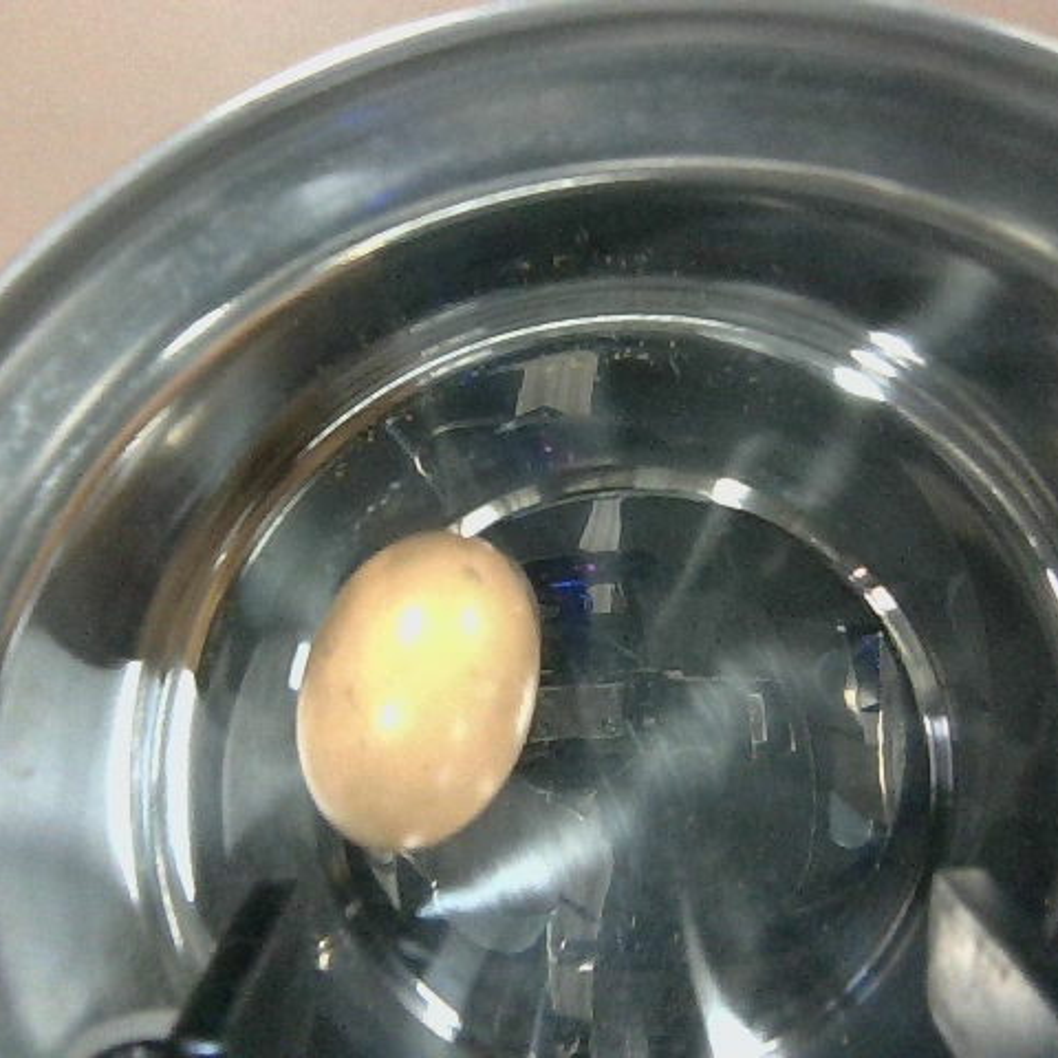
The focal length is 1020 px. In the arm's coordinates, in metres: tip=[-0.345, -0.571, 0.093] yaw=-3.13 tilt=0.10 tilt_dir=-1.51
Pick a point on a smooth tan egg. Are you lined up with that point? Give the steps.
Smooth tan egg: pixel (417, 699)
Spot straight below the gripper: (593, 807)
Gap right in the image ≈ -0.033 m
Gap up in the image ≈ 0.028 m
Image right, in the arm's axes = (cos(yaw), sin(yaw)) = (cos(-3.13), sin(-3.13)) = (-1.000, -0.012)
Image up, in the arm's axes = (-sin(yaw), cos(yaw)) = (0.012, -1.000)
Move = gap right * image right + gap up * image up = -0.033 * (-1.000, -0.012) + 0.028 * (0.012, -1.000) = (0.033, -0.028) m
Target = tip + move = (-0.345, -0.571) + (0.033, -0.028) = (-0.312, -0.599) m
Length of the move = sqrt(0.033^2 + (-0.028)^2) = 0.043 m
Lined up (within 0.02 m)? 0.043 >= 0.02, so no
